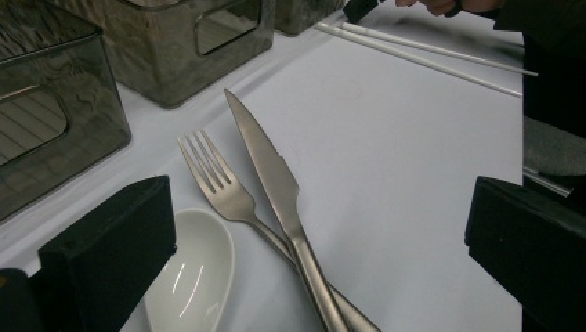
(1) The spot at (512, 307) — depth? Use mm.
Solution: 168 mm
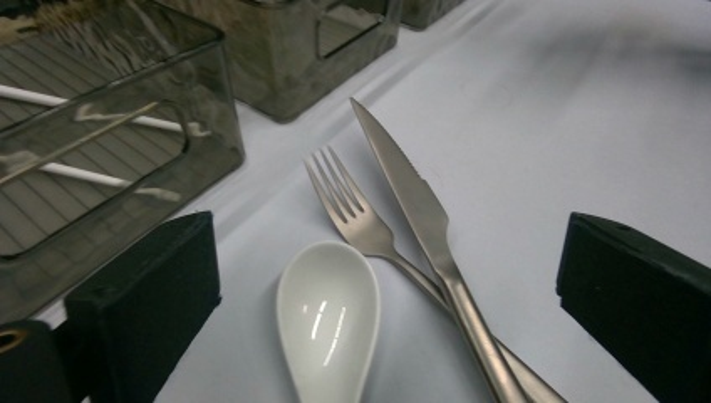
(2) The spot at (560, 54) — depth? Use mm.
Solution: 328 mm
